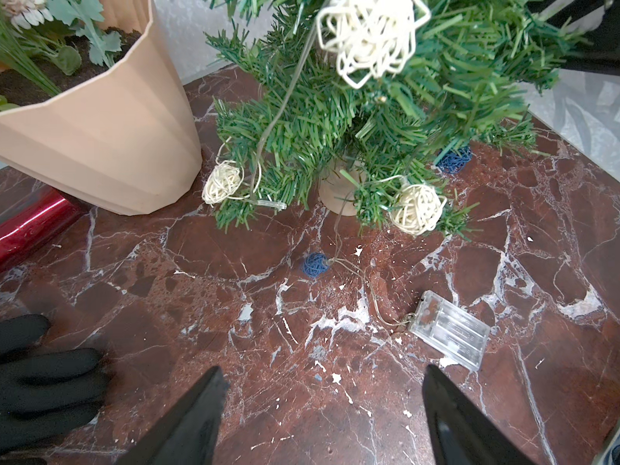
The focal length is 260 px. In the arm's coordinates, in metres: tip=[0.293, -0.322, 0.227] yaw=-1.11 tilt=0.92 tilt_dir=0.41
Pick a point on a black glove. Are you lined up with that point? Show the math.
Black glove: pixel (22, 399)
Where the gripper would land if it went straight down: (309, 371)
Offset right in the picture ≈ -0.271 m
Offset up in the picture ≈ -0.023 m
Picture right, in the arm's axes = (cos(yaw), sin(yaw)) = (cos(-1.11), sin(-1.11)) = (0.445, -0.896)
Picture up, in the arm's axes = (-sin(yaw), cos(yaw)) = (0.896, 0.445)
Move = offset right × picture right + offset up × picture up = -0.271 × (0.445, -0.896) + (-0.023) × (0.896, 0.445) = (-0.141, 0.233) m
Goal = tip + move = (0.293, -0.322) + (-0.141, 0.233) = (0.152, -0.089) m
Length of the move = √((-0.141)² + 0.233²) = 0.272 m
Lined up (within 0.02 m)? 0.272 ≥ 0.02, so no
